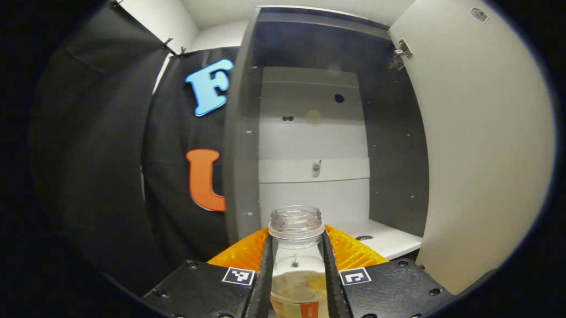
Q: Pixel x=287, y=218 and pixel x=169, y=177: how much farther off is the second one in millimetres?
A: 513 millimetres
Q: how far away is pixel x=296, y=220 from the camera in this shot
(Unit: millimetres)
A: 117 millimetres
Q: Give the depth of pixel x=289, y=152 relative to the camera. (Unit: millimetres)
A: 482 millimetres
